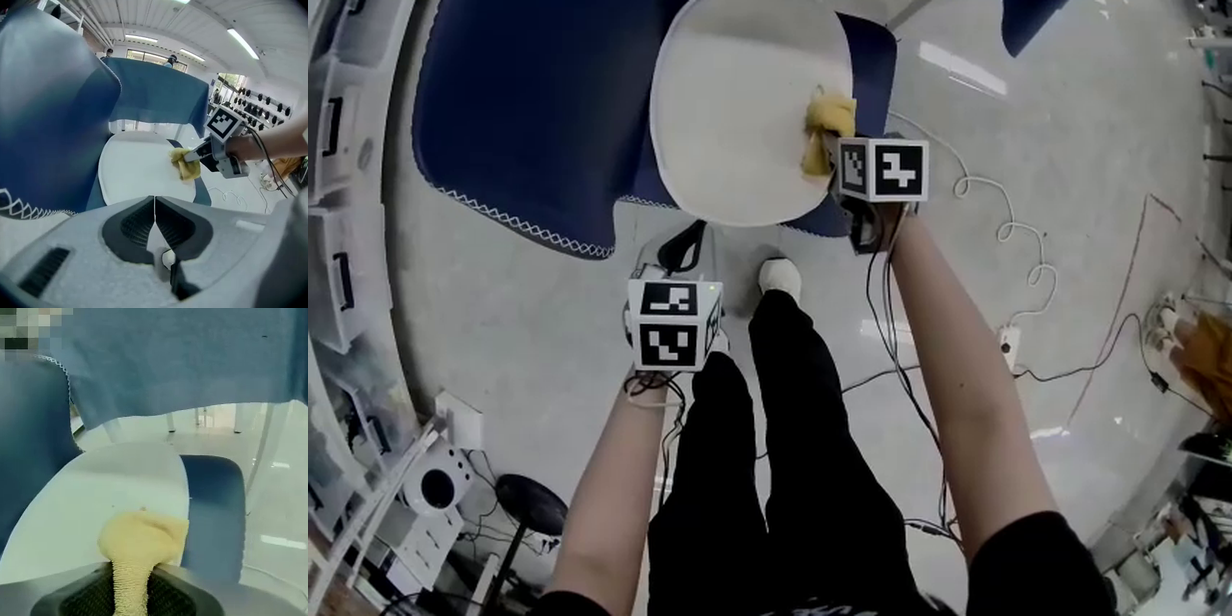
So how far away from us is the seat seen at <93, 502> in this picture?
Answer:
Approximately 199 mm
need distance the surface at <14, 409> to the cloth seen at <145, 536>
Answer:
Approximately 348 mm
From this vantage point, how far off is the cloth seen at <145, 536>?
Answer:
Approximately 97 mm
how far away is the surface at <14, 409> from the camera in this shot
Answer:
Approximately 220 mm
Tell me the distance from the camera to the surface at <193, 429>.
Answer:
Approximately 1223 mm
